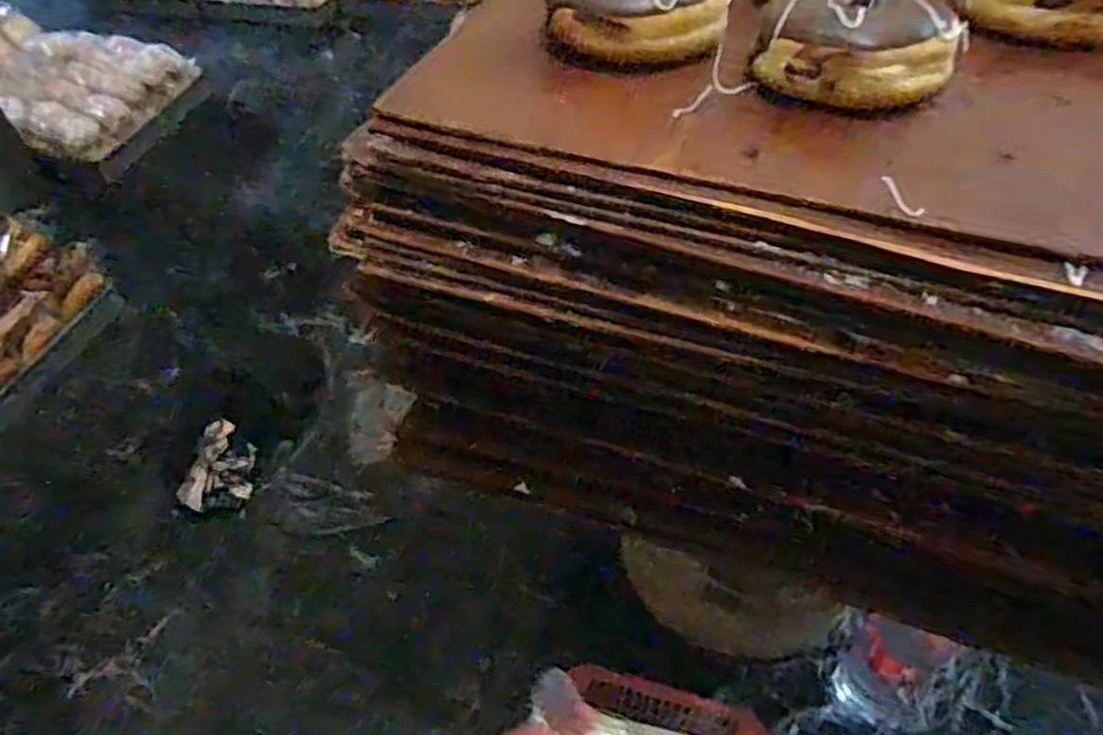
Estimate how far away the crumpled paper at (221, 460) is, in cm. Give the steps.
Endpoints: (234, 424), (195, 514)
Physical size ≈ 13.5 cm
Size in the image = sqrt((234 - 195)^2 + (514 - 424)^2) = 98 px
Focal length ≈ 760 px
Depth = focal length * physical size / size in the image = 760 * 13.5 / 98 = 104.7 cm
